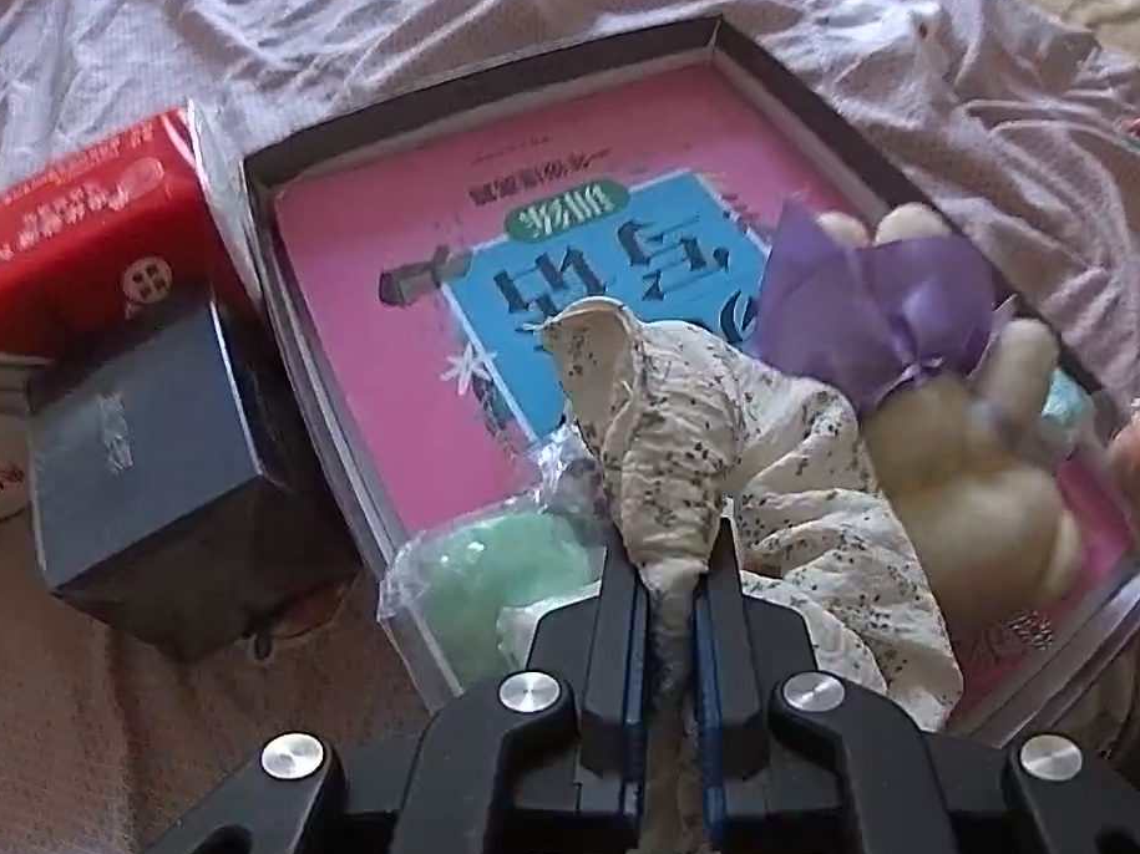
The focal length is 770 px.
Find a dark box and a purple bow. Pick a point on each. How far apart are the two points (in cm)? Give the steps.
Dark box: pixel (181, 499), depth ≈ 15.5 cm
Purple bow: pixel (880, 320), depth ≈ 16.0 cm
Gap across the image ≈ 16.9 cm
Depth gap = 16.0 - 15.5 = 0.5 cm
Straight-line distance = sqrt(gap across the image^2 + depth gap^2) = sqrt(16.9^2 + 0.5^2) = 16.9 cm
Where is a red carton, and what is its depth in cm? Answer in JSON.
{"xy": [62, 253], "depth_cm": 16.8}
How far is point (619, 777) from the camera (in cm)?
7.3
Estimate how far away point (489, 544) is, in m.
0.167
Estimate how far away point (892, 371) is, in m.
0.161
